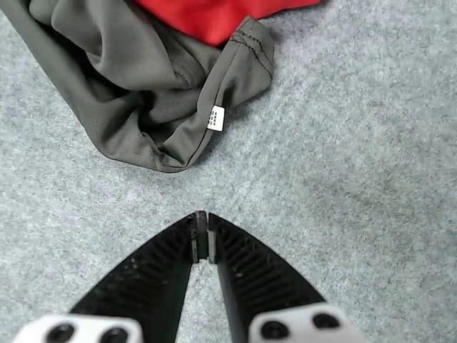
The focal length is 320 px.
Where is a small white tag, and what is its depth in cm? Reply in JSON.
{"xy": [218, 112], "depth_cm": 20.4}
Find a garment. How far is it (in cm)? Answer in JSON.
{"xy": [141, 85], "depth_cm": 19.1}
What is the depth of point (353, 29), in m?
0.225
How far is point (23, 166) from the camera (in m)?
0.253
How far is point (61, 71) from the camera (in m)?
0.198
